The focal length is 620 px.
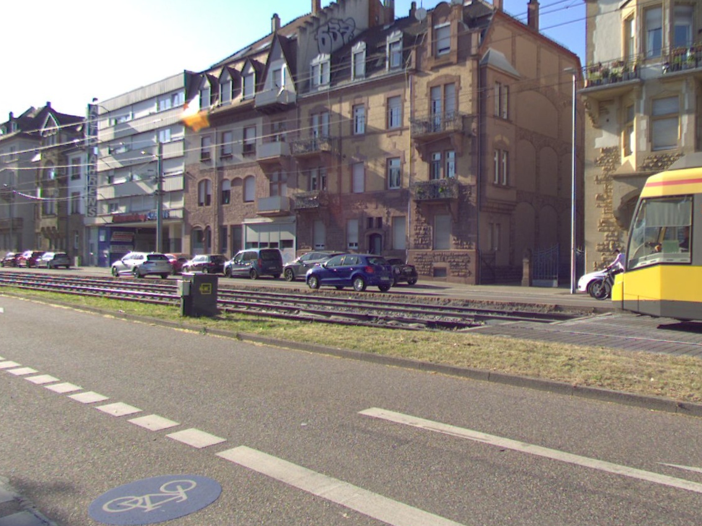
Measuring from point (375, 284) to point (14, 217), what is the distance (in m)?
72.3

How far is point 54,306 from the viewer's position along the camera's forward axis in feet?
56.9

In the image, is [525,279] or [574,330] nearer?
[574,330]

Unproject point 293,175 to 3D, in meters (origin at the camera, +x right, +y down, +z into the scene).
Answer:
(-3.76, -5.68, 41.71)

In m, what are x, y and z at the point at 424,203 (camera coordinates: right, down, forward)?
(3.93, -3.04, 32.30)

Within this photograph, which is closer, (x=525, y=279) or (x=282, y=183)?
(x=525, y=279)

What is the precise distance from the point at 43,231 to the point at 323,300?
61.7 meters

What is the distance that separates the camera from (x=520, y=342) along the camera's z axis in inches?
344

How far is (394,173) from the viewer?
123 ft

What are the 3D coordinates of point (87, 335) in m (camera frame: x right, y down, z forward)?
(-4.57, 1.23, 11.37)

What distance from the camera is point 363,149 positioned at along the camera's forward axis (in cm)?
3694

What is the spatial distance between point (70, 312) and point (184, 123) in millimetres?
37254

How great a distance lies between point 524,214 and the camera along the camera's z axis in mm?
34372

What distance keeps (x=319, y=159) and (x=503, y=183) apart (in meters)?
12.0

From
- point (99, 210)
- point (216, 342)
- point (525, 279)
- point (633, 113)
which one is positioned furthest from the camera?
point (99, 210)

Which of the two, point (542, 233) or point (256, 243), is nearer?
point (542, 233)

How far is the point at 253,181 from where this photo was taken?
45.4 metres

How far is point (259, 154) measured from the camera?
43.2 m

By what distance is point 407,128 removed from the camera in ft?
113

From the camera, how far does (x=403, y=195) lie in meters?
34.6

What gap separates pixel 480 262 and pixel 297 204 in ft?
44.9

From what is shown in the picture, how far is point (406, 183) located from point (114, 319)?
2285cm

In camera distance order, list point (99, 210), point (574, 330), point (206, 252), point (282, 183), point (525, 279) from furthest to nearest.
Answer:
point (99, 210) → point (206, 252) → point (282, 183) → point (525, 279) → point (574, 330)
